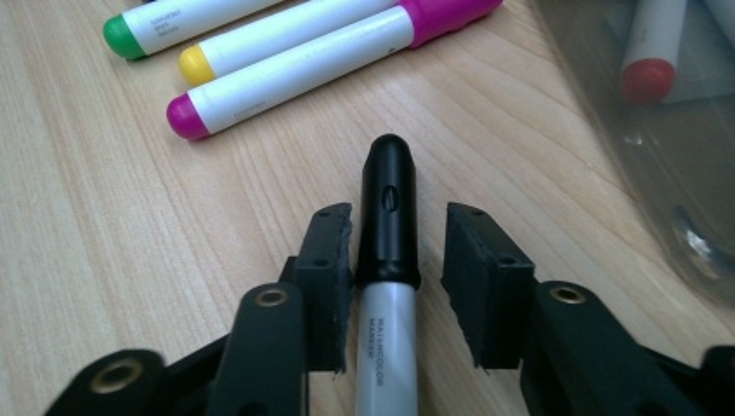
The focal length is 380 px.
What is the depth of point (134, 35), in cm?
13.3
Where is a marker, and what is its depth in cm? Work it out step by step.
Location: (241, 94)
Endpoints: (324, 37), (340, 75)
Apparent size = √((340 − 324)² + (75 − 37)²) = 41 px
Physical size ≈ 1.4 cm
Distance = focal length × physical size / apparent size = 380 × 1.4 / 41 = 13.0 cm
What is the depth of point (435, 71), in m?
0.143
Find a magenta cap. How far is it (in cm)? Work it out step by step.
Location: (184, 120)
Endpoints: (173, 100), (195, 139)
Apparent size = √((195 − 173)² + (139 − 100)²) = 45 px
Physical size ≈ 1.4 cm
Distance = focal length × physical size / apparent size = 380 × 1.4 / 45 = 11.8 cm
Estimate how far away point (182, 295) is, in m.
0.107
